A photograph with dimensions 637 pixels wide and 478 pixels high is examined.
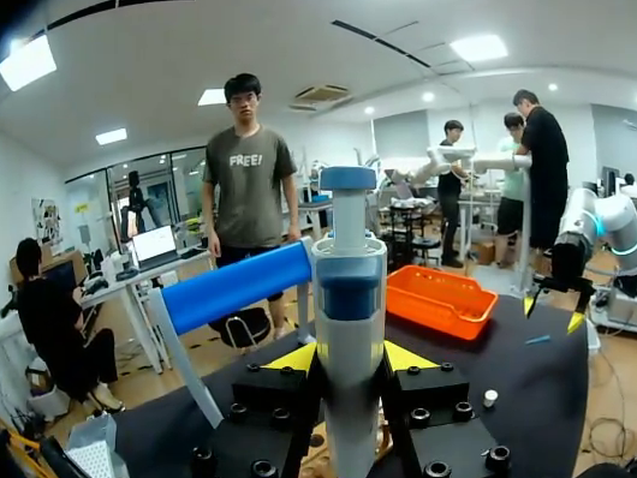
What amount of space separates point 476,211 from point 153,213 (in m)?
4.46

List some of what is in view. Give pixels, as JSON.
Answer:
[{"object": "pipette", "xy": [350, 309]}]

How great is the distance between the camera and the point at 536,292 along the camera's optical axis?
1.073 feet

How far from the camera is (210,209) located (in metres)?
1.33

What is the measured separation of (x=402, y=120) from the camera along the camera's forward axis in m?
5.46

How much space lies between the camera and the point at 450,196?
2.54m

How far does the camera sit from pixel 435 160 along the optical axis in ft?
4.88

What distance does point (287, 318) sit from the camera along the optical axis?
218.2 centimetres

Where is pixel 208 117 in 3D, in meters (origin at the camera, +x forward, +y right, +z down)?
(4.085, -2.113, -2.276)

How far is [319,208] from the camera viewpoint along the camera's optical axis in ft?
10.64

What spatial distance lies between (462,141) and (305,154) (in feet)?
10.89

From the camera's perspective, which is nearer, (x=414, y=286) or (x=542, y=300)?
(x=414, y=286)

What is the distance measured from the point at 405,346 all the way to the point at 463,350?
13.2cm

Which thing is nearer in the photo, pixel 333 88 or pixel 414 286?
pixel 414 286

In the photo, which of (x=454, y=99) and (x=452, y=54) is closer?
(x=452, y=54)

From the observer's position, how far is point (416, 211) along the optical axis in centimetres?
228.4

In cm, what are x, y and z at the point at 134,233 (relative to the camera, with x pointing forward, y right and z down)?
(250.2, -225.0, -8.8)

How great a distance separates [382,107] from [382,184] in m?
2.69
